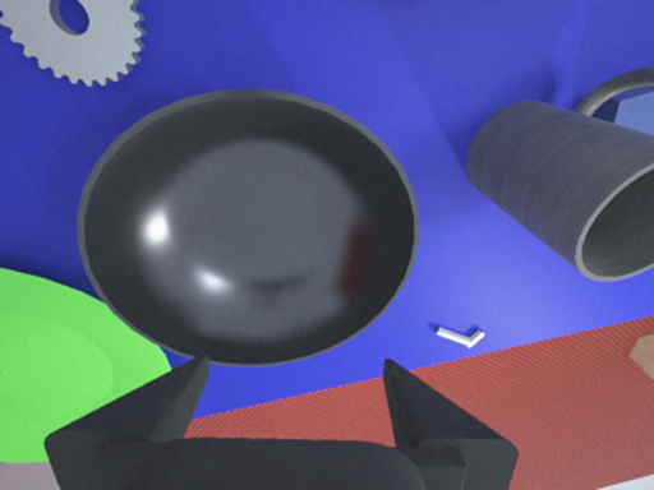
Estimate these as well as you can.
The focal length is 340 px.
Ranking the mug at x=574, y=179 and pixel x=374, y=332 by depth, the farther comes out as pixel x=374, y=332.
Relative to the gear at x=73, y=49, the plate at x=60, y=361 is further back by 11.8 centimeters.
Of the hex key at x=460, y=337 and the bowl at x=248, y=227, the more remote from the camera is the hex key.
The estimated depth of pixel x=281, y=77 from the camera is 19.4 centimeters.
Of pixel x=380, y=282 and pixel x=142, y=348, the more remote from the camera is pixel x=142, y=348.
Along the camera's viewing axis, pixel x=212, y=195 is 22.3 centimeters out.
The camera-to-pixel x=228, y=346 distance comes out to 24.2 centimeters.
